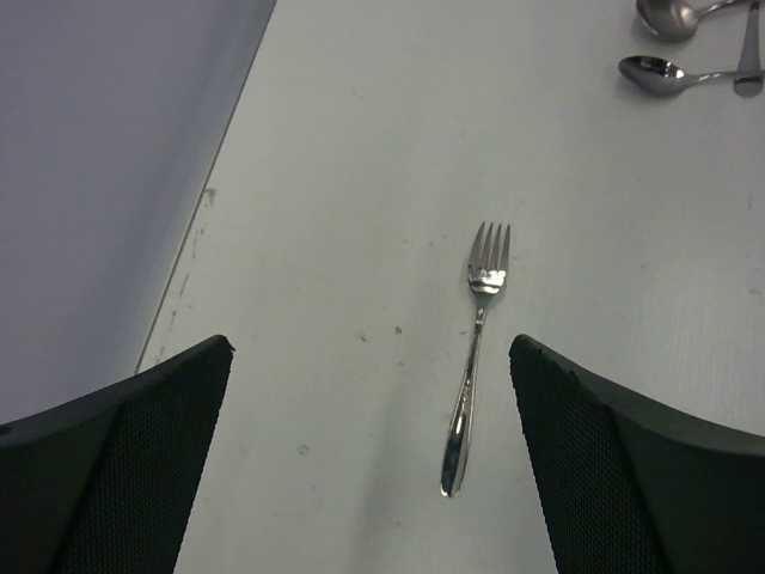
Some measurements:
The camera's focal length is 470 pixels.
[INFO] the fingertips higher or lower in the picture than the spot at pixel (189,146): lower
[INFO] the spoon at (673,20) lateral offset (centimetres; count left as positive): -22
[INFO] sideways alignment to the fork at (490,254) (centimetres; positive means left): -8
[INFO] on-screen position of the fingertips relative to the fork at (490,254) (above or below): below
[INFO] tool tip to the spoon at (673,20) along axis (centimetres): 29
